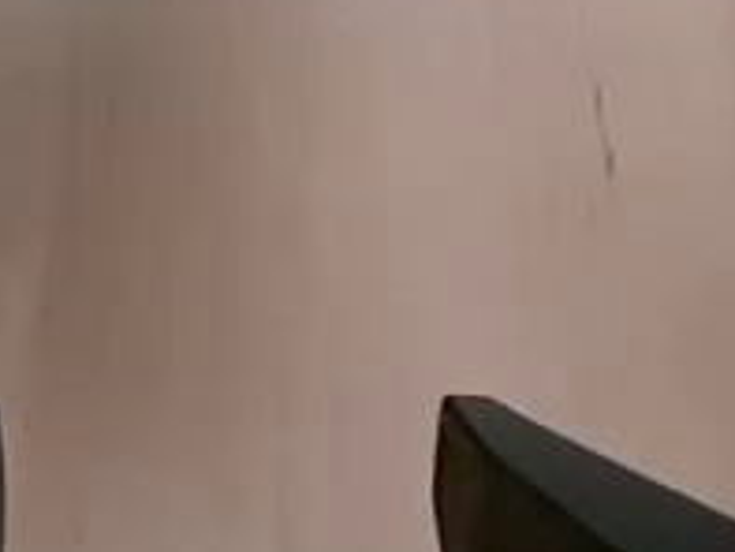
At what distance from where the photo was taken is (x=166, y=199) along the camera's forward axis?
0.246 metres

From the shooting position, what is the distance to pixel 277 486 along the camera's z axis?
0.735ft

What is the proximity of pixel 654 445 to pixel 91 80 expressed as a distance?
133 mm

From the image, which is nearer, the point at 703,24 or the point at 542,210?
the point at 542,210

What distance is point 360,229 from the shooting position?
250 mm

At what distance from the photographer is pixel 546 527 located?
8.7 centimetres

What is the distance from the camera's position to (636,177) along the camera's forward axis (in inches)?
10.46

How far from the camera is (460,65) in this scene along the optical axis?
272mm

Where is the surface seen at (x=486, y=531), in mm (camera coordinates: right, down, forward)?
(8, 19, 97)

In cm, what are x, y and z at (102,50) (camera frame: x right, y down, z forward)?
(-5.8, -4.9, 26.0)

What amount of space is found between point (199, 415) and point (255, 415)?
0.010 metres

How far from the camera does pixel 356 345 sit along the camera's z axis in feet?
0.783

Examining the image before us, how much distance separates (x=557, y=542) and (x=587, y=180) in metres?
0.184

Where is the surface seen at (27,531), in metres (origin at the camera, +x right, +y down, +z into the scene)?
(-0.061, 0.046, 0.212)

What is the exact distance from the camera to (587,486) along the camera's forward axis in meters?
0.090

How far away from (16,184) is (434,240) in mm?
85

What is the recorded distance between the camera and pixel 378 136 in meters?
0.261

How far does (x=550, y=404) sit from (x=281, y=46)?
3.70 inches

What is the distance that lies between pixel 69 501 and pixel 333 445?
50mm
